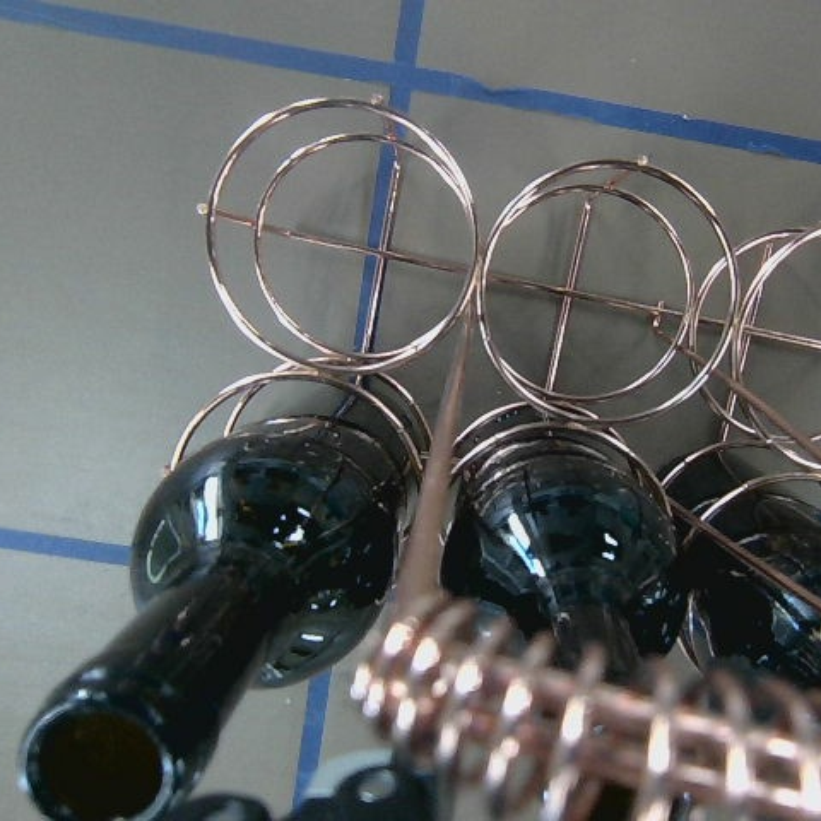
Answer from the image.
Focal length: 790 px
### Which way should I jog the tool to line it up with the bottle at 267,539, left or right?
left

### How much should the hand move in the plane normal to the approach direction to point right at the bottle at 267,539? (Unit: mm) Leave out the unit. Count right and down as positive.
[-76, -23]

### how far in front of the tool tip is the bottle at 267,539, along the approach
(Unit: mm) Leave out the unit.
40

